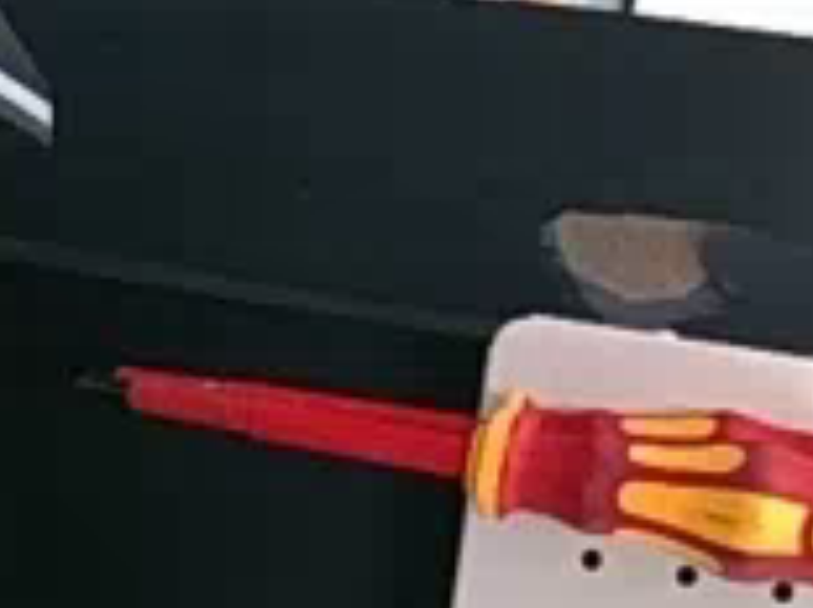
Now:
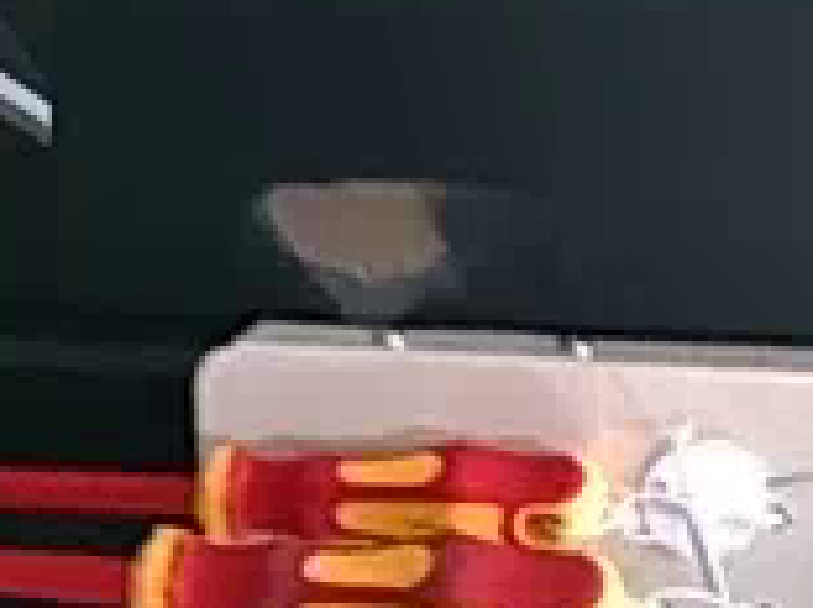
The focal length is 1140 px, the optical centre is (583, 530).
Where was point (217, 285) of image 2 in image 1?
[497, 291]
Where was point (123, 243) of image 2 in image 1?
[422, 246]
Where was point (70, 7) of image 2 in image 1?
[423, 47]
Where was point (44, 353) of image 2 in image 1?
[336, 331]
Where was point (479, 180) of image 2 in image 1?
[745, 222]
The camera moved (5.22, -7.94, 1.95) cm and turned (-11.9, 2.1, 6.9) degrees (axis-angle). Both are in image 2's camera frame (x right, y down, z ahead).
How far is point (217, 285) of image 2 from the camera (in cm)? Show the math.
Same point in image 1: (497, 291)
Lens distortion: small
With the camera's turn undone = (497, 291) rotated by (11.9, -2.1, -6.9) degrees = (402, 44)
Parallax in y = 44 - 285 = -241 px
Pixels from centre = 44 - 530 = -486 px
Depth = (focal length × move down - pixels from centre × move ahead) / parallax = (1140 × (-7.94) - (-486) × 1.95) / (-241) = (-9051.6 - (-947.7)) / (-241) = -8103.9 / (-241) = 33.6 cm
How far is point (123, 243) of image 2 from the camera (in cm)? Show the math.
Same point in image 1: (422, 246)
Lens distortion: small
With the camera's turn undone = (422, 246) rotated by (11.9, -2.1, -6.9) degrees = (314, 1)
Parallax in y = 1 - 243 = -242 px
Pixels from centre = 1 - 530 = -529 px
Depth = (focal length × move down - pixels from centre × move ahead) / parallax = (1140 × (-7.94) - (-529) × 1.95) / (-242) = (-9051.6 - (-1031.55)) / (-242) = -8020.05 / (-242) = 33.1 cm
